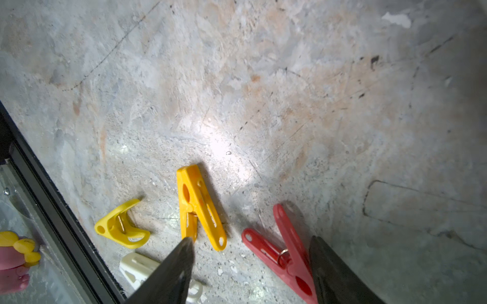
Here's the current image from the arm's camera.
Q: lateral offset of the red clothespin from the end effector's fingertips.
Right 2.4 cm

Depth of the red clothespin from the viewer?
About 9.9 cm

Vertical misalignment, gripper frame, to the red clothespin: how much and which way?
Down 1.2 cm

